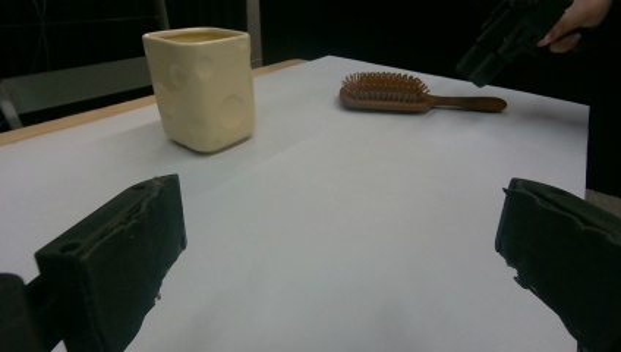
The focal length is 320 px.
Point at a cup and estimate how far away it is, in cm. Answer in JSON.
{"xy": [196, 56], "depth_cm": 27.6}
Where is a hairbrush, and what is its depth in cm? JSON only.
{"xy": [374, 91], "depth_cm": 44.1}
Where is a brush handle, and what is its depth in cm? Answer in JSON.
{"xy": [489, 104], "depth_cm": 45.6}
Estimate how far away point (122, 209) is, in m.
0.07
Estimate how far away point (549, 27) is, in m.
0.35
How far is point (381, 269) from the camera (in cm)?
21.1
